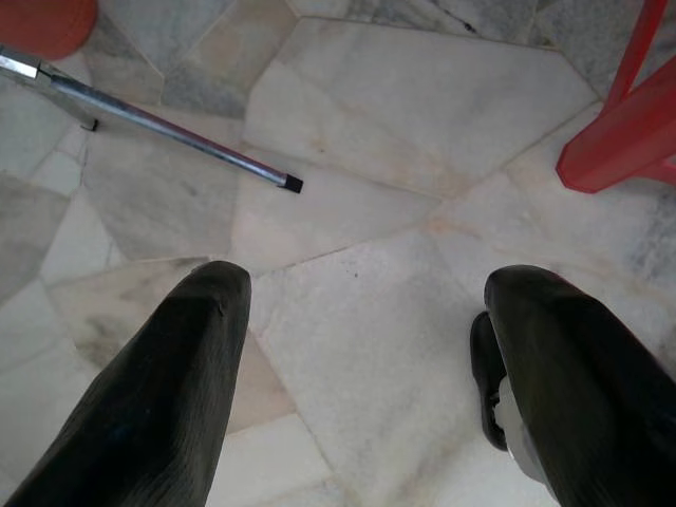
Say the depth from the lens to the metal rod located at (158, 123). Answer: The metal rod located at (158, 123) is at a depth of 53.4 cm.
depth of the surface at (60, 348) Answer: The surface at (60, 348) appears at a camera distance of 78.3 cm.
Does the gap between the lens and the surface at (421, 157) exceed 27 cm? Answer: yes
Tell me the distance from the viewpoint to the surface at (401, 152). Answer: Seen from the camera, the surface at (401, 152) lies at a depth of 67.3 cm.
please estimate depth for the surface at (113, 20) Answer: The surface at (113, 20) has a depth from the camera of 79.4 cm.
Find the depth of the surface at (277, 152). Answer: The surface at (277, 152) appears at a camera distance of 70.9 cm.
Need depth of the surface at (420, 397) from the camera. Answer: The surface at (420, 397) has a depth from the camera of 64.6 cm.
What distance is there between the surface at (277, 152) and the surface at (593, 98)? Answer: Taking depth into account, the surface at (277, 152) and the surface at (593, 98) are 48.5 cm apart.
